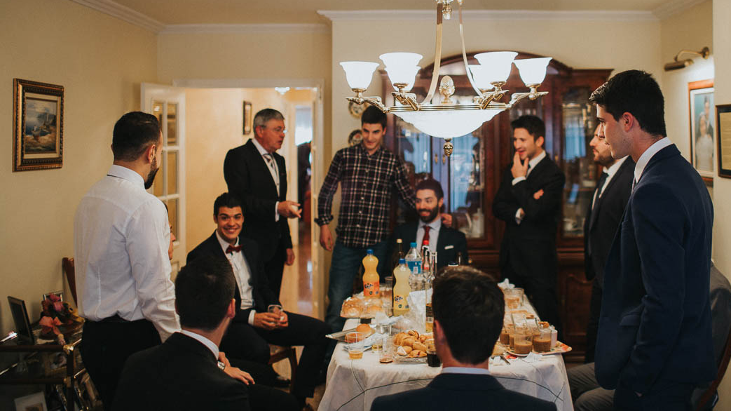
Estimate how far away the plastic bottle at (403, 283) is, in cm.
280.7
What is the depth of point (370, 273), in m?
3.055
